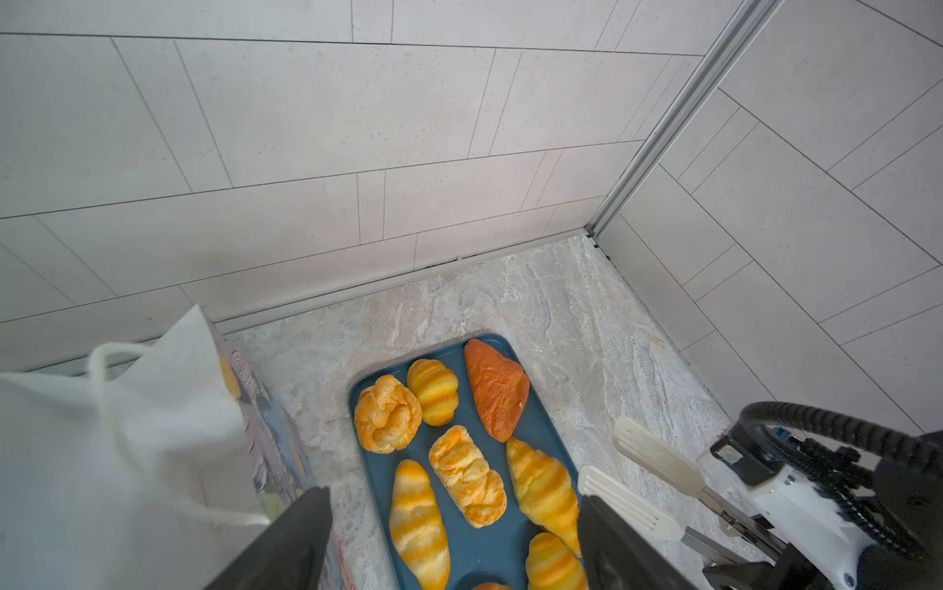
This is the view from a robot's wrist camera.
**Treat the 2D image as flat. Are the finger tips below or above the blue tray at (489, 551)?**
Above

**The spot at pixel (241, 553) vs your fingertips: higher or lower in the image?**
Lower

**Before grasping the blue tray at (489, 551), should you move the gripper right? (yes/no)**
Yes

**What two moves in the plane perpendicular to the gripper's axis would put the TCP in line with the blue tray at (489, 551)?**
4.5 cm right; 34.5 cm down

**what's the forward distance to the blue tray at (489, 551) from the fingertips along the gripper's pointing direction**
About 18.2 cm

